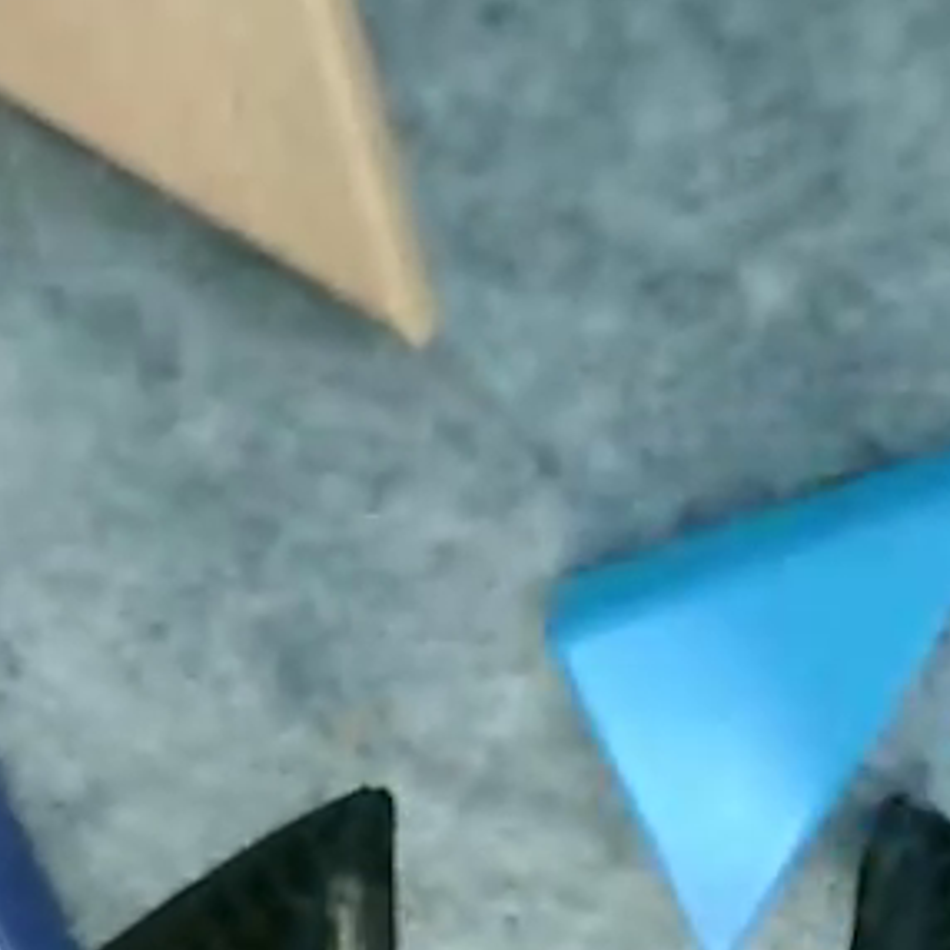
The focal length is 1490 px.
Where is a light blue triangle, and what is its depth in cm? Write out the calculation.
Position in the image: (778, 675)
Opposite edges: (631, 555), (888, 720)
Span in pixels = sqrt((888 - 631)**2 + (720 - 555)**2) = 305 px
Real span ~ 2.2 cm
Distance = focal length * real span / span in pixels = 1490 * 2.2 / 305 = 10.7 cm
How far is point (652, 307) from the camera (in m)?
0.102
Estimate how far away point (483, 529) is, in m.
0.112
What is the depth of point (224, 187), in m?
0.092
